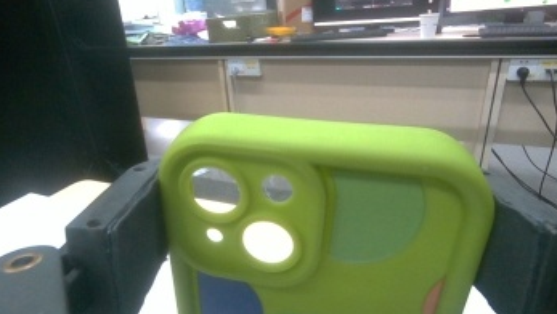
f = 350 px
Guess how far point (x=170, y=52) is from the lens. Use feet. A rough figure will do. around 5ft
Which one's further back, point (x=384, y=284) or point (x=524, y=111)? point (x=524, y=111)
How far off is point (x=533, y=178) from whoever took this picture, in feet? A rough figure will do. around 6ft
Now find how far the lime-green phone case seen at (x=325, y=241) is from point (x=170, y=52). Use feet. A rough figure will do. around 5ft
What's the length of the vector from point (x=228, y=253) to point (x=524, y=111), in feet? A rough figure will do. around 5ft
